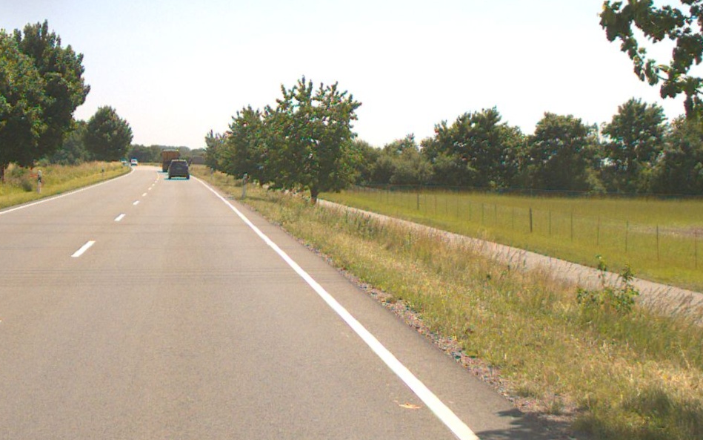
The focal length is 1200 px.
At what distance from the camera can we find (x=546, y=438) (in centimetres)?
705

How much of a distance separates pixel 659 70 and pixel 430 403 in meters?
3.05

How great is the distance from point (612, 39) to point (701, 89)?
74 cm

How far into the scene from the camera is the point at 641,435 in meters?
7.21

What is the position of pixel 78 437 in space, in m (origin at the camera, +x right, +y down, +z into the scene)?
(-1.52, 1.16, 6.62)

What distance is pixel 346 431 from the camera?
704 cm

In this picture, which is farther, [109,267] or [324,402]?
[109,267]

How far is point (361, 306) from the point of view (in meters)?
13.1

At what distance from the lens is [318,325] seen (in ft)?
37.9

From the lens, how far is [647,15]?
8.15 metres

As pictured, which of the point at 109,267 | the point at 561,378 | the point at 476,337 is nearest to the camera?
the point at 561,378

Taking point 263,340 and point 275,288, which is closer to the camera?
point 263,340

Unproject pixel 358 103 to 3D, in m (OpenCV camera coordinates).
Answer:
(0.29, -4.85, 52.38)

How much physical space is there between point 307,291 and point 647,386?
21.1 feet

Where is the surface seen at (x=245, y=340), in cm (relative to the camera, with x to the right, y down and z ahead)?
(-92, 100, 1043)

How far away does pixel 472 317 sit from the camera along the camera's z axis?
12857 mm

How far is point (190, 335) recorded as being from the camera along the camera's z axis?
34.8ft

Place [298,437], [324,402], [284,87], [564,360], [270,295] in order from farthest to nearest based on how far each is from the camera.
[284,87] > [270,295] > [564,360] > [324,402] > [298,437]

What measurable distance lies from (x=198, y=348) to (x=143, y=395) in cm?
207

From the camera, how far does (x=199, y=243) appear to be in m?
22.6

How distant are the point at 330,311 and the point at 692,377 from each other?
4260 mm

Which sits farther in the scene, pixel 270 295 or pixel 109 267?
pixel 109 267

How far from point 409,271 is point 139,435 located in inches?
440
